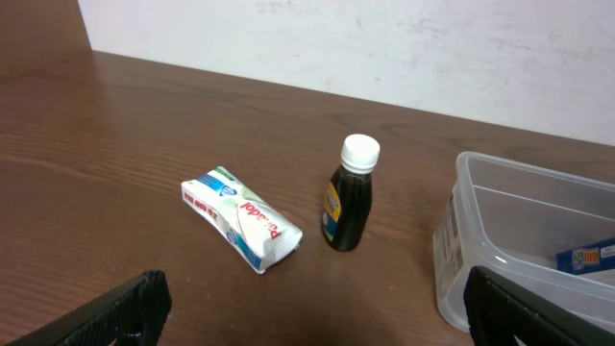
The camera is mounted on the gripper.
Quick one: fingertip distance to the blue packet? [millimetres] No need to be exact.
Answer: about 318 mm
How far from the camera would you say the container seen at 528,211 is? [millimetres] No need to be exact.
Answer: about 297 mm
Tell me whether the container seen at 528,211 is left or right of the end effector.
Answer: right
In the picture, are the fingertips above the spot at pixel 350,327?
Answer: yes
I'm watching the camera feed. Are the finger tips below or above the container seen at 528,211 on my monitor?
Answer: below
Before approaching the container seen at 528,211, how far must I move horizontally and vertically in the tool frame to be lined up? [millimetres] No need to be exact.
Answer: right 211 mm / down 91 mm
